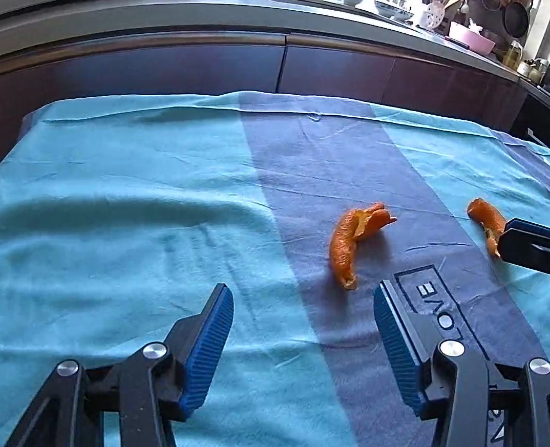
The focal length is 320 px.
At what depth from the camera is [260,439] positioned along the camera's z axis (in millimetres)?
115

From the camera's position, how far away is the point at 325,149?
29.2cm

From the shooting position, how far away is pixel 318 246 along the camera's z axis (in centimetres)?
20.4

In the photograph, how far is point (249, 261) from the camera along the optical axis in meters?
0.186

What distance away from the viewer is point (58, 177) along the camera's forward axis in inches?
7.82

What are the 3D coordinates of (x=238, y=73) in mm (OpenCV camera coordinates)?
(-73, -280, 546)

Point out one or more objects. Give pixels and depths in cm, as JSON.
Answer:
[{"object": "cloth", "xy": [96, 236], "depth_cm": 17.4}]

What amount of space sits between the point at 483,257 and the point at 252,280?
0.635 ft

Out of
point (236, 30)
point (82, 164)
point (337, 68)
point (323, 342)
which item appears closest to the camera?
point (323, 342)

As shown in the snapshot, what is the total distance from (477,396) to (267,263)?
0.143 m

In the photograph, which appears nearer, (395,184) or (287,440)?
(287,440)

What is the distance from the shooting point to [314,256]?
0.645 feet

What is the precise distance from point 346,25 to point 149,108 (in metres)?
0.509

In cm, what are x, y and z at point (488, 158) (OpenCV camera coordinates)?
(30.1, -9.0, 36.6)

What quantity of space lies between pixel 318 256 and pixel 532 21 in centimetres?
227.2

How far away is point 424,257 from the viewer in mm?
212

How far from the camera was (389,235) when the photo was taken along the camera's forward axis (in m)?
0.224

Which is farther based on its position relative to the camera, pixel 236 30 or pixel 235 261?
pixel 236 30
